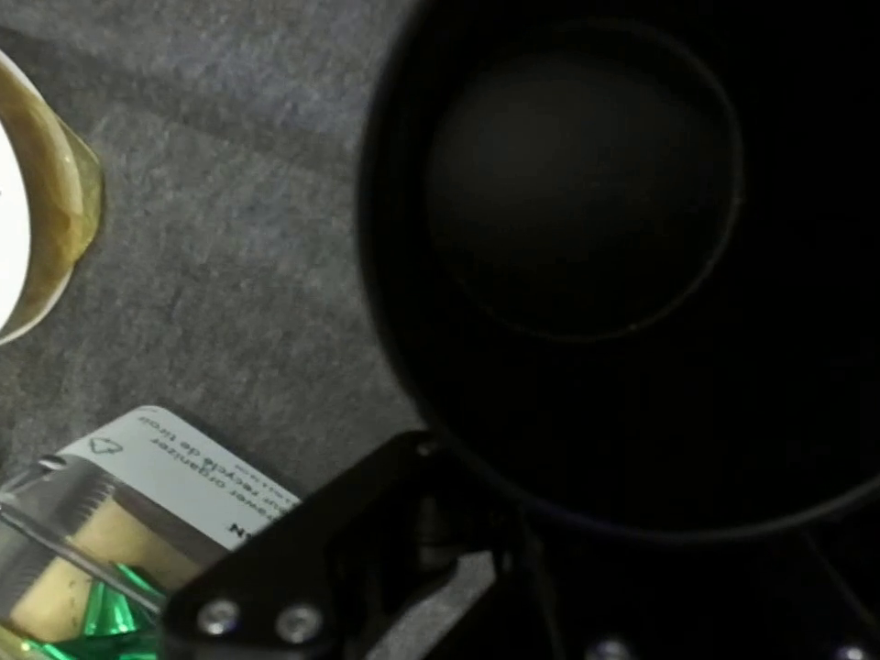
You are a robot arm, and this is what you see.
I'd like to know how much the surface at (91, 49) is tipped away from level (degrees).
0
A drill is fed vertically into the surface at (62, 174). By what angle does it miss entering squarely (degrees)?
23
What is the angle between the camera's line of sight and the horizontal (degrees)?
73
